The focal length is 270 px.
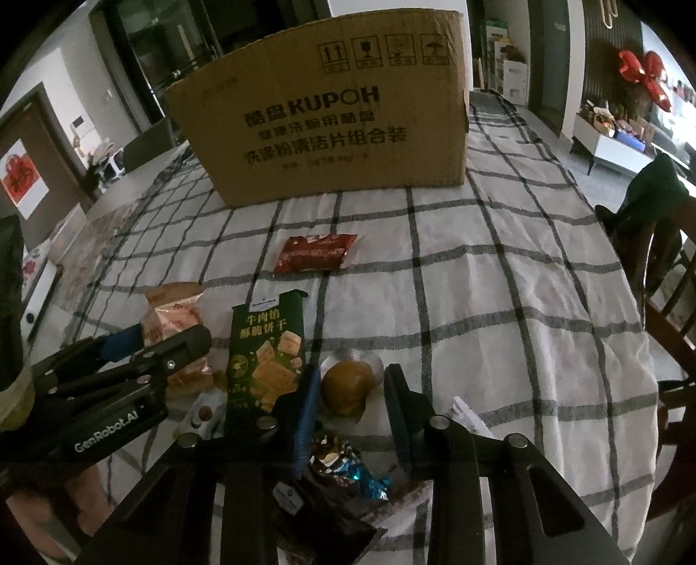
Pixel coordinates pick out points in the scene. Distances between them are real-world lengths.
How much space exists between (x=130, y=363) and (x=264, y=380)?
2.78 inches

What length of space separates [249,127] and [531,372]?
25.2 cm

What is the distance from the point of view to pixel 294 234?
0.679 ft

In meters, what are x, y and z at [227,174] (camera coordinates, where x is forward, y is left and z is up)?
(0.210, 0.116, 0.116)

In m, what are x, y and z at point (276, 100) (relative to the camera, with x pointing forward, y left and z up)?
(0.148, 0.055, 0.143)

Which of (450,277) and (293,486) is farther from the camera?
(450,277)

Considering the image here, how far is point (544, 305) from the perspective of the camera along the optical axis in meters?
0.131

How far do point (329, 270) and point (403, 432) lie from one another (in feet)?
0.408

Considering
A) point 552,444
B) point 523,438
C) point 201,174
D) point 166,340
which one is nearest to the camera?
point 523,438

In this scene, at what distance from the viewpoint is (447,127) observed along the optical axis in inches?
6.11

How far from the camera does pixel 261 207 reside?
0.792 ft

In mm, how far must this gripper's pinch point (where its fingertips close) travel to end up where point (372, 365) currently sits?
12

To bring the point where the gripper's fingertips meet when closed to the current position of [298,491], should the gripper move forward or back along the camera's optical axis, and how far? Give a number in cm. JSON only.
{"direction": "back", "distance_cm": 3.9}

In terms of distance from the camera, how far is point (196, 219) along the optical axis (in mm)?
264

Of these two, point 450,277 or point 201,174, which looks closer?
point 450,277

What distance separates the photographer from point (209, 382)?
140 mm

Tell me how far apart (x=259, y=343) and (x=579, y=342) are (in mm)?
187

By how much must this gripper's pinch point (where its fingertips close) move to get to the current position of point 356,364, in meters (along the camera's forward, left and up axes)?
(-0.003, -0.001, 0.005)

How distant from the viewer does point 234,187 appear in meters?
0.225

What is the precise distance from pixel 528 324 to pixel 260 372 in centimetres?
14.9

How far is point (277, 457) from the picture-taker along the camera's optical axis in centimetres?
6.0

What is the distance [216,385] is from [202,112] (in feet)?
0.676

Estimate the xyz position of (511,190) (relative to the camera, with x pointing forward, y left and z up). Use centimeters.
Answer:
(19.2, -14.0, 9.6)

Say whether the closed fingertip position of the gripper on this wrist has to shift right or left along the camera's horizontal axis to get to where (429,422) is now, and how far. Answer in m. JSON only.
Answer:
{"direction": "right", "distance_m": 0.022}

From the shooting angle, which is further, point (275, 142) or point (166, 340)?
point (275, 142)

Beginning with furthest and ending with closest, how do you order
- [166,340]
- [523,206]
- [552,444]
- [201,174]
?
[201,174] > [523,206] > [166,340] > [552,444]

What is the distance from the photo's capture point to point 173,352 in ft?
0.376
